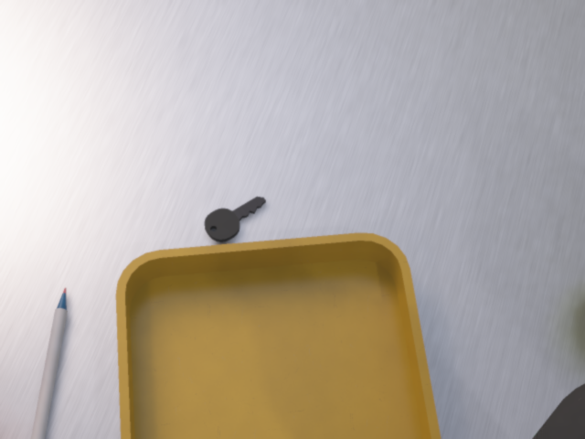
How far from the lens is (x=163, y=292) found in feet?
1.993

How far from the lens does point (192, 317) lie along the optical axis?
60.1 centimetres

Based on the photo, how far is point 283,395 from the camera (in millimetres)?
580

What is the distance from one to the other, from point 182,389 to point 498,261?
0.201 m

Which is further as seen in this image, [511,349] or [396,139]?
[396,139]

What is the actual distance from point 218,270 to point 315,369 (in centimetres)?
8.2

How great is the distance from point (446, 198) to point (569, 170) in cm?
8.2

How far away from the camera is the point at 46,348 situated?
1.943 feet

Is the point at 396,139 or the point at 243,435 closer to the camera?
the point at 243,435

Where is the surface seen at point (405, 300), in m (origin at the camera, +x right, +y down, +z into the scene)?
(0.063, 0.045, 0.587)

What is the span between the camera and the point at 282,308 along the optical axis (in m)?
0.605

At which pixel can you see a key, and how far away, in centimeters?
[229, 219], 63.1 centimeters

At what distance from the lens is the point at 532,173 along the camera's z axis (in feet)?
2.153

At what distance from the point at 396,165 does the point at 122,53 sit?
0.194 meters

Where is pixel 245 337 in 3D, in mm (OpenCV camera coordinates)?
(-27, 66, 596)

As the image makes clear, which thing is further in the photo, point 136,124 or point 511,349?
point 136,124

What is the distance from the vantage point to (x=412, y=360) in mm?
581

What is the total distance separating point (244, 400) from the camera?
57.8cm
